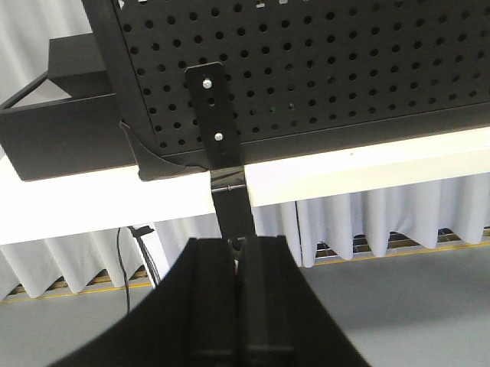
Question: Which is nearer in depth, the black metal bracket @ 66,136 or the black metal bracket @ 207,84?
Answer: black metal bracket @ 207,84

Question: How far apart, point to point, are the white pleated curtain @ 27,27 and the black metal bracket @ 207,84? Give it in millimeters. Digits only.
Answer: 903

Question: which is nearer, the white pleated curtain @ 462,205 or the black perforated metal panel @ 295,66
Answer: black perforated metal panel

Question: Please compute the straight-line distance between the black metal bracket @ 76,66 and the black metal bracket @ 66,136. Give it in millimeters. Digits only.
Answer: 66

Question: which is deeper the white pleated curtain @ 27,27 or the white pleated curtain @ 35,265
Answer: white pleated curtain @ 35,265

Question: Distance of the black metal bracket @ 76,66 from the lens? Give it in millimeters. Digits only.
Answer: 343

